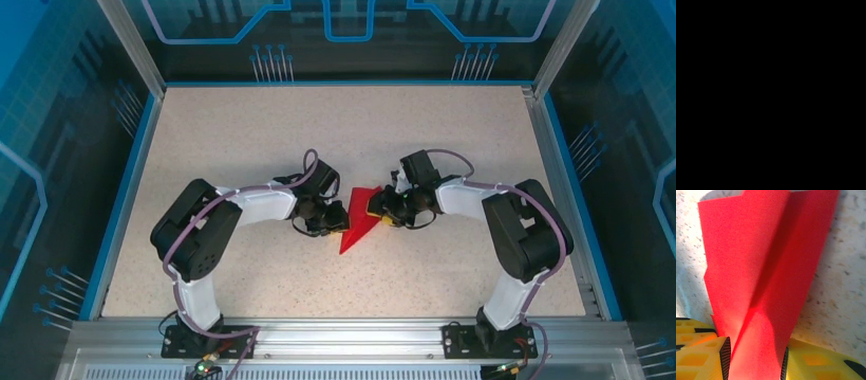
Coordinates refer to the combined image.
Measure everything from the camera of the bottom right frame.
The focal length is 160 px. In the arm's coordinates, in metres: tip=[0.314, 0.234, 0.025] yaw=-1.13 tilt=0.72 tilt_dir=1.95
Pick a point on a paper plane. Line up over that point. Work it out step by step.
Paper plane: pixel (762, 269)
Going straight down, the gripper lands at: (762, 336)
Gap right in the image ≈ -0.002 m
Gap up in the image ≈ 0.044 m
Image right, in the arm's axes = (cos(yaw), sin(yaw)) = (cos(-1.13), sin(-1.13)) = (0.427, -0.904)
Image up, in the arm's axes = (-sin(yaw), cos(yaw)) = (0.904, 0.427)
Move = gap right × image right + gap up × image up = -0.002 × (0.427, -0.904) + 0.044 × (0.904, 0.427) = (0.039, 0.021) m
New position = tip + move = (0.314, 0.234) + (0.039, 0.021) = (0.353, 0.255) m
Distance to move = √(0.039² + 0.021²) = 0.044 m
Already lined up (within 0.02 m)? 0.044 ≥ 0.02, so no
